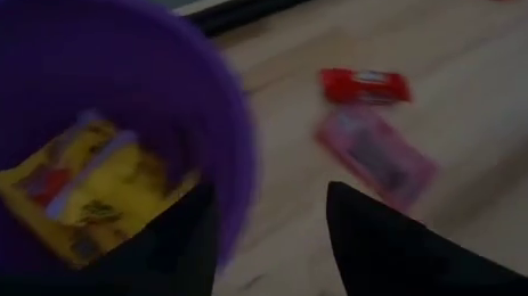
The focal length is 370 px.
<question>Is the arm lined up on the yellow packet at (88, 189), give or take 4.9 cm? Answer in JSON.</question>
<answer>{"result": false}</answer>
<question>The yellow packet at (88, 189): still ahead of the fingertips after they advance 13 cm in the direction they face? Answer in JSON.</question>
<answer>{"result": false}</answer>
